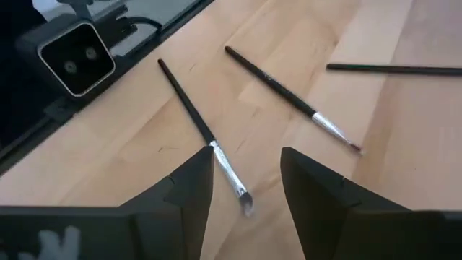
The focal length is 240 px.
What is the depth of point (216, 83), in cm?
19.1
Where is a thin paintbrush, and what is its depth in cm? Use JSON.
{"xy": [318, 118], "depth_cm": 16.1}
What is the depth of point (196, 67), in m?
0.204
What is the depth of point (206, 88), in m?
0.189
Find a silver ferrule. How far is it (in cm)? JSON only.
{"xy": [240, 188], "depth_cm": 13.8}
